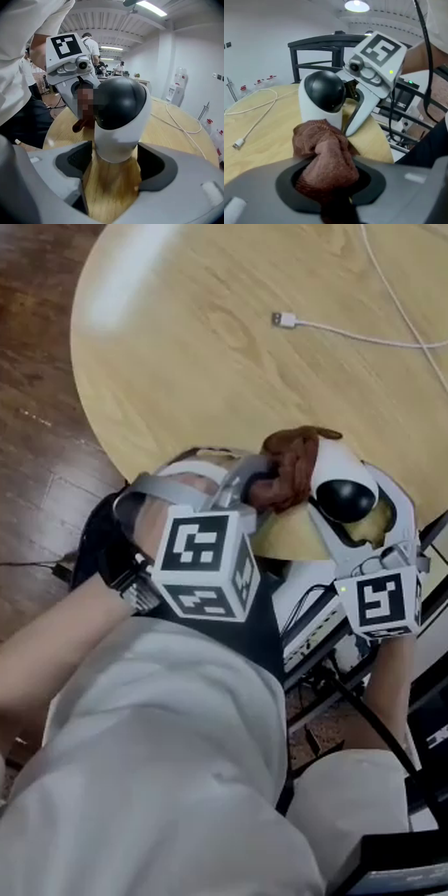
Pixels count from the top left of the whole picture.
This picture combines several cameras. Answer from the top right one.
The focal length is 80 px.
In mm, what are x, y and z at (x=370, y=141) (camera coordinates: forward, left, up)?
(144, -67, -56)

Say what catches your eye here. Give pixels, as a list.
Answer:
- cloth (323, 151)

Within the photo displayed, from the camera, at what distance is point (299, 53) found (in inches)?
65.44

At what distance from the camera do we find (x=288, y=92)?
285 millimetres

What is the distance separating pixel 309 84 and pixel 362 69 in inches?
3.97

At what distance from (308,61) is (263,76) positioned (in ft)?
4.202

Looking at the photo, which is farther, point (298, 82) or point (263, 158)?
point (298, 82)

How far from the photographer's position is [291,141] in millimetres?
129

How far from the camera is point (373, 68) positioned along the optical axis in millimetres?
116

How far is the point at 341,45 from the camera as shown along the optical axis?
0.408 metres

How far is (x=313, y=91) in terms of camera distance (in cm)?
8.9

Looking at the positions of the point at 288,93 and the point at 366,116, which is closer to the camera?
the point at 366,116

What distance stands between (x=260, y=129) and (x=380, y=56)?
272mm

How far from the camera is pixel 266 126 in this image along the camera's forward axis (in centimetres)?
14.5

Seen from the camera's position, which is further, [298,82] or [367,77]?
[298,82]

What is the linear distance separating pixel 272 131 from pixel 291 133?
0.155 ft

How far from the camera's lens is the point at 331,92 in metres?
0.091

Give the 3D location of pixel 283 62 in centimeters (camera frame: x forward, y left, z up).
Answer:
(144.9, 117.6, 117.3)
